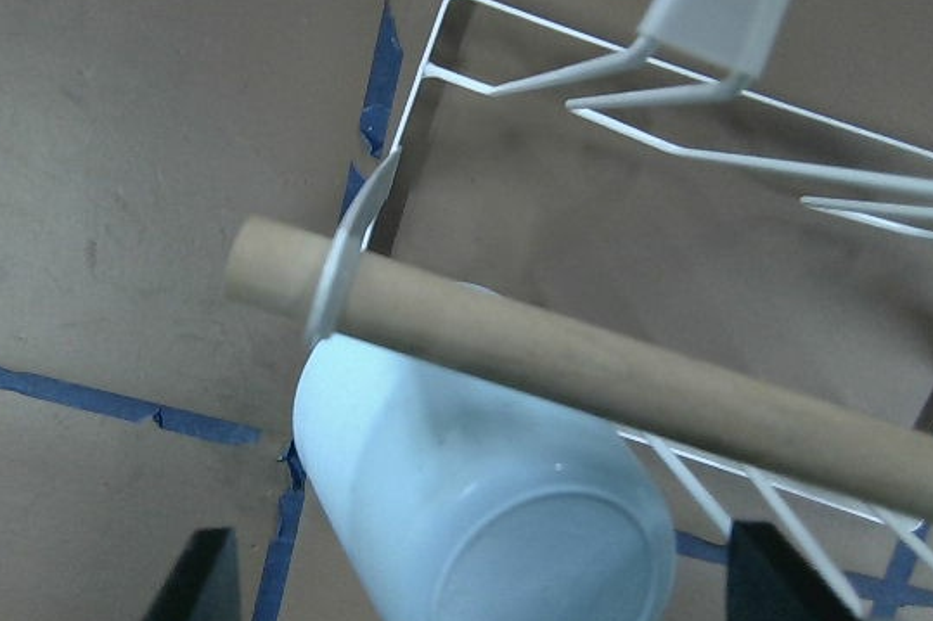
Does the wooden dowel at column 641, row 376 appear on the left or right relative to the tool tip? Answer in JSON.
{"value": "right"}

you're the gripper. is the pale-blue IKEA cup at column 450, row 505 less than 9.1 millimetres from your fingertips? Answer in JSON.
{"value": false}

